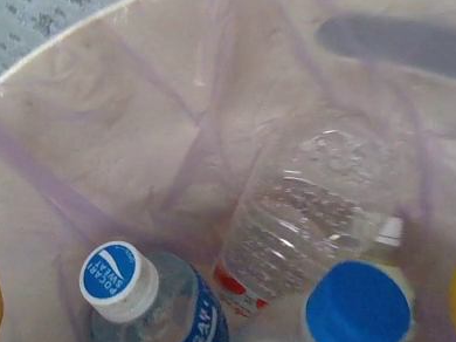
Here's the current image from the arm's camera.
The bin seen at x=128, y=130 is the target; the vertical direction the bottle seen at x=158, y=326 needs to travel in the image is up.
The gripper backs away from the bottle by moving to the right.
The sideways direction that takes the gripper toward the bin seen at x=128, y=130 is left.
